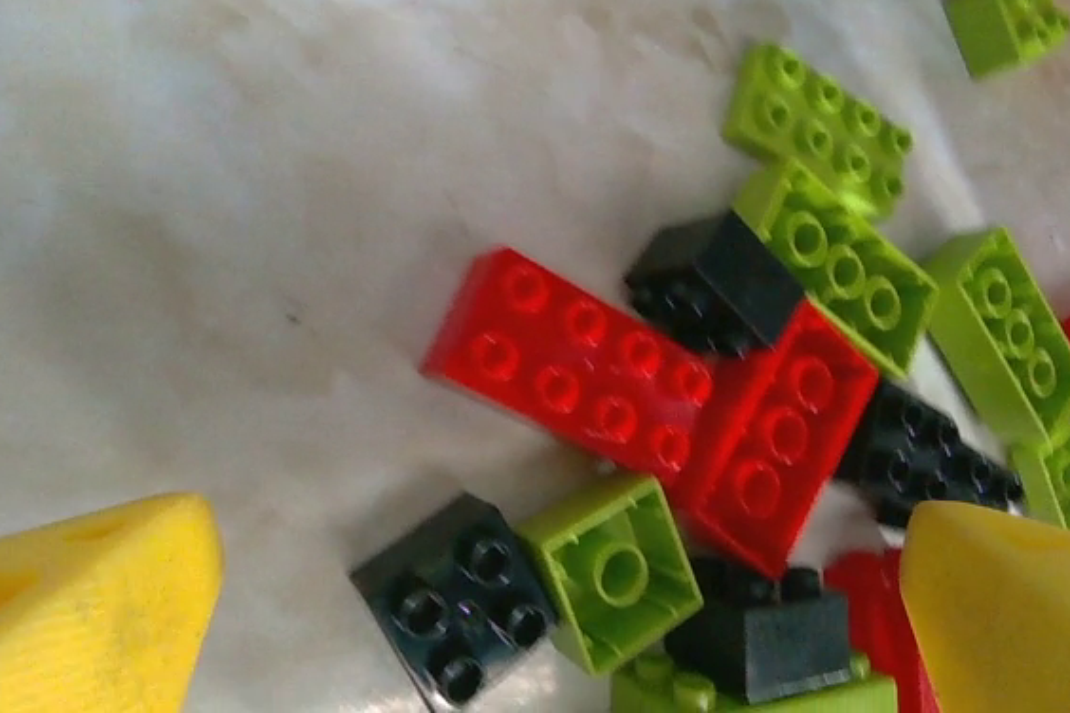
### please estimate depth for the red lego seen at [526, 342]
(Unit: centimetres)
I'd say 16 centimetres.

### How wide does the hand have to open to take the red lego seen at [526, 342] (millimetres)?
Roughly 29 millimetres.

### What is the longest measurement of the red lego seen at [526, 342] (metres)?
It measures roughly 0.06 metres.

